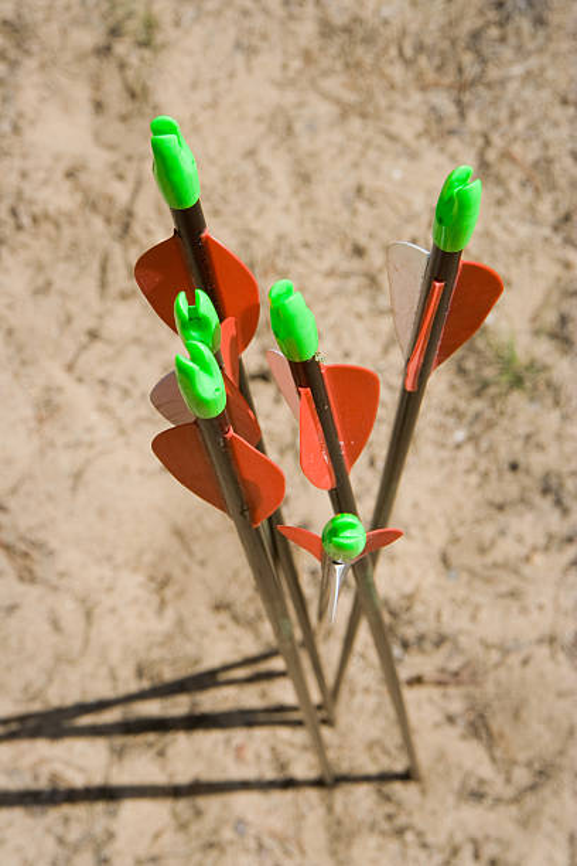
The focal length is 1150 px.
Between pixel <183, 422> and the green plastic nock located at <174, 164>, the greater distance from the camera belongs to pixel <183, 422>.
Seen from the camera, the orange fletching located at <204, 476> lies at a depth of 28.3 centimeters.
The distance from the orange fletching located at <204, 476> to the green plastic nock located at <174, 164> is 8.0 centimeters.
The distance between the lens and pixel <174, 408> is 27.3 centimeters.
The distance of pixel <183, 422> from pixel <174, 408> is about 0.6 centimeters.
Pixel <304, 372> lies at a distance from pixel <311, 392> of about 0.7 centimeters.
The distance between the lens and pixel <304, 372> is 25.6 centimeters.
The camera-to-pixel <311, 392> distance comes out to 26.1 centimeters.
